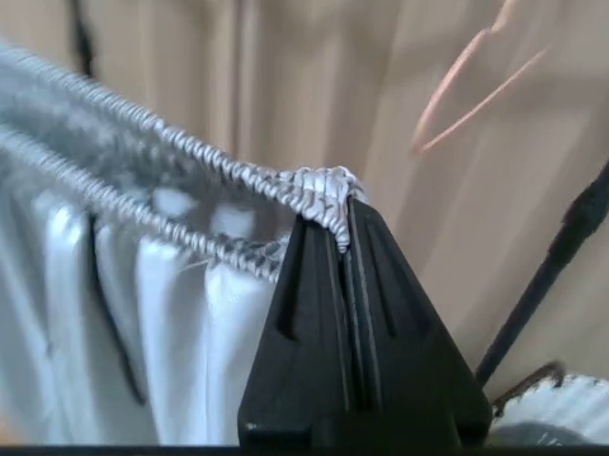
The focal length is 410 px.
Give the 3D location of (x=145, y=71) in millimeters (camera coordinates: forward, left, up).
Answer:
(815, 314, 309)

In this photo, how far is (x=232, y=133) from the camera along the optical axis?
84.6 cm

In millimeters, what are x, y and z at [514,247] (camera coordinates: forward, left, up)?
(818, -418, -40)

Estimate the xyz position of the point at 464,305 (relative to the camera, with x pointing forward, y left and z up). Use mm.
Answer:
(947, -369, -180)

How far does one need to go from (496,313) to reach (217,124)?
740 mm

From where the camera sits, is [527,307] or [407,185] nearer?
[527,307]

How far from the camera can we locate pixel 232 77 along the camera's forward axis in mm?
772

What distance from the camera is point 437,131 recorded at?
72.8 centimetres

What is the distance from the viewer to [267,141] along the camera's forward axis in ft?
2.726

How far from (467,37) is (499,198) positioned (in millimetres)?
299

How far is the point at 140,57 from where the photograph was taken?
2.623 feet

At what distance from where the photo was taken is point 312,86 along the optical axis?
741 millimetres

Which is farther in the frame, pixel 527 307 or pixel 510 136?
pixel 510 136

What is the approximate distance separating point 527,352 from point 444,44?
533 millimetres

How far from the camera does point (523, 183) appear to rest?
2.425 feet

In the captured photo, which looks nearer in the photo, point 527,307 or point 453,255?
point 527,307

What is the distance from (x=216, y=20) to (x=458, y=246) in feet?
2.090

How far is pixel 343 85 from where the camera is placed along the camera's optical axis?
0.725 meters

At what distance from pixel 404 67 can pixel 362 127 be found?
12.8 cm

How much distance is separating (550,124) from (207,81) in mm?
611

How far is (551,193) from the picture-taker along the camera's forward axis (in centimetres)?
73.3
